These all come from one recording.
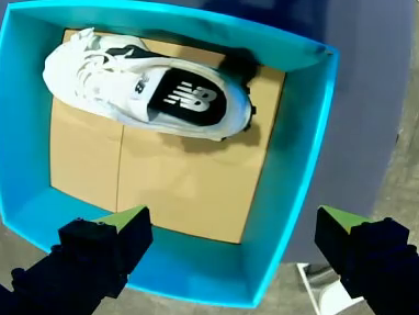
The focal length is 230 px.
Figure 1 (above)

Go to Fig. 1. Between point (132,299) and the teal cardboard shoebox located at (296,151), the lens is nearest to the teal cardboard shoebox located at (296,151).
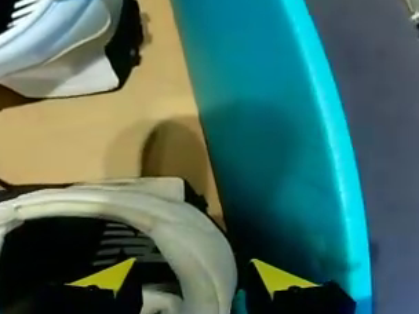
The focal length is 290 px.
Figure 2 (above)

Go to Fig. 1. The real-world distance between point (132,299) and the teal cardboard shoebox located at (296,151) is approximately 1891 mm.
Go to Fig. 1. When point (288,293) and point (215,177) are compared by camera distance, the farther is point (288,293).
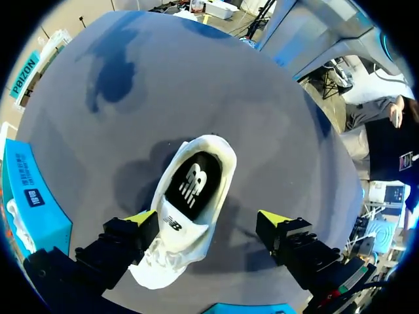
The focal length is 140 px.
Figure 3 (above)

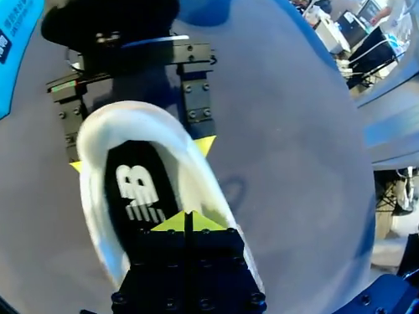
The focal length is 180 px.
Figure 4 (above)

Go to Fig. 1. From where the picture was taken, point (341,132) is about 315 mm away.
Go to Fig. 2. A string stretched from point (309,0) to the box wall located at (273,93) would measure 212 mm.
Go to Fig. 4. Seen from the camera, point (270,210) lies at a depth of 199 mm.
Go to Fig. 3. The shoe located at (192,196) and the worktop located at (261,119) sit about 204 mm from each other.
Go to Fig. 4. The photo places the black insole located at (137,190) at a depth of 124 mm.
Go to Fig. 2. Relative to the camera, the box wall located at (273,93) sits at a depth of 101 mm.
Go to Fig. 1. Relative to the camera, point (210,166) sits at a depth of 334 mm.
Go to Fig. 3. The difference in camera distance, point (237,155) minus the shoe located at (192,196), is 59 mm.
